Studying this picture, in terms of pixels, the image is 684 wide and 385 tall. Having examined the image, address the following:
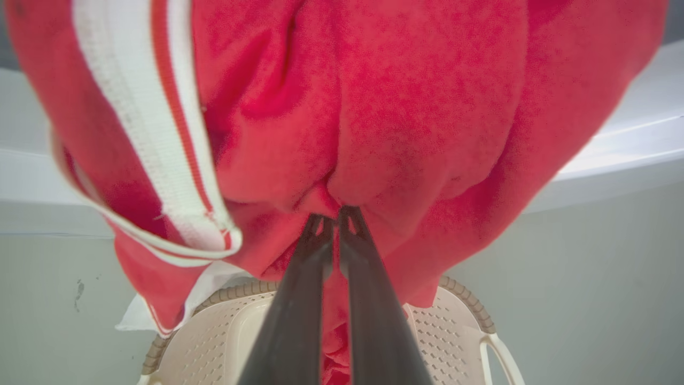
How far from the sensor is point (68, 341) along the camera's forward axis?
0.32 metres

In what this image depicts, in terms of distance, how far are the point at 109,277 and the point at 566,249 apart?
697 millimetres

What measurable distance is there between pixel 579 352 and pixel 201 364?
0.53 m

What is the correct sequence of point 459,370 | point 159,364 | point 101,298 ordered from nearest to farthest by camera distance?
point 159,364
point 459,370
point 101,298

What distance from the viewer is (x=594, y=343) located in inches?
15.36

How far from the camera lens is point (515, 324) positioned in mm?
389

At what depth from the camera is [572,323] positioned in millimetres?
396

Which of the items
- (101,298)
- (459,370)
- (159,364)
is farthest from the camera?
(101,298)

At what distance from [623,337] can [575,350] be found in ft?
0.32

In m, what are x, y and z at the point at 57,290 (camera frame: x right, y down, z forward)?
(-0.384, 0.142, 0.336)

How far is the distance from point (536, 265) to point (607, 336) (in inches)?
6.29

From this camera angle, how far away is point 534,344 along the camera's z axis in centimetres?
38.3

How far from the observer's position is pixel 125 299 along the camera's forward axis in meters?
0.34

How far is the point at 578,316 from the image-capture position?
400 millimetres

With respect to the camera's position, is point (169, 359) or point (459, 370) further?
point (459, 370)

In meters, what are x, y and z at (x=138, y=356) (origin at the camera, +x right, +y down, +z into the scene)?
(-0.258, 0.218, 0.323)

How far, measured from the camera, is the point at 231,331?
12.60 inches

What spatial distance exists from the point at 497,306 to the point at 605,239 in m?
0.25

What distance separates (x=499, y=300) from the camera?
0.40 m

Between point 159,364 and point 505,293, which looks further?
point 505,293

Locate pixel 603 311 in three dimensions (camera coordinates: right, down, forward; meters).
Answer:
(0.430, 0.204, 0.405)

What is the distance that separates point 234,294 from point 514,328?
0.41 metres

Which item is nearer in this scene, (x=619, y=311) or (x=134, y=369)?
(x=134, y=369)
